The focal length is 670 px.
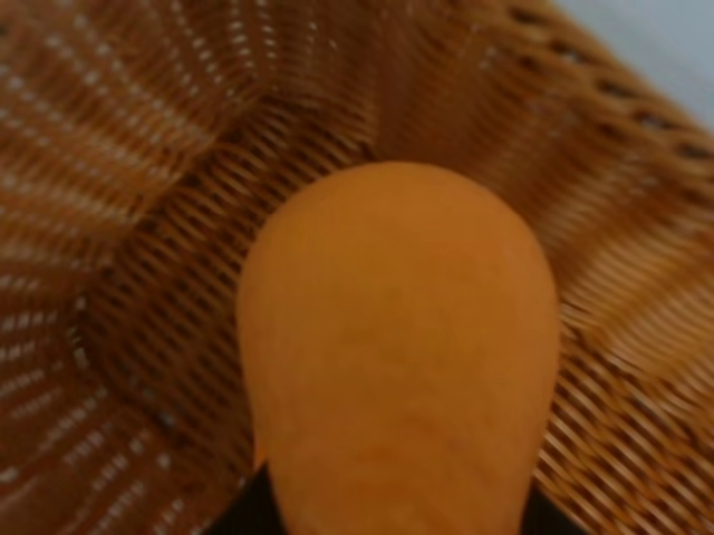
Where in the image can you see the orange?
[396,356]

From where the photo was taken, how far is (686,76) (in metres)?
0.245

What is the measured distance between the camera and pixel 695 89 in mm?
244

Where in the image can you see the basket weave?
[135,167]

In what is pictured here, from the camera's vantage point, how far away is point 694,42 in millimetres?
245

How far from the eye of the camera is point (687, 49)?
245 millimetres
